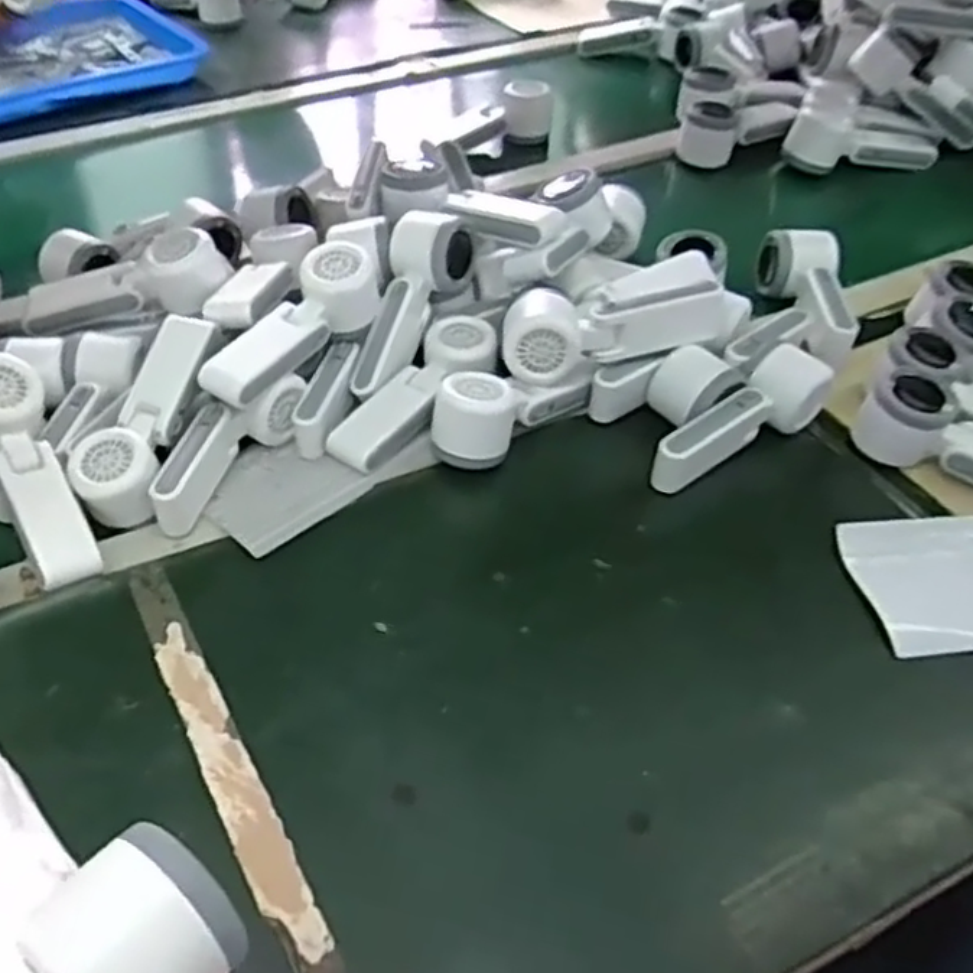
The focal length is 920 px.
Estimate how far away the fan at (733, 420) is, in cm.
68.0
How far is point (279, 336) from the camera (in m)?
0.655
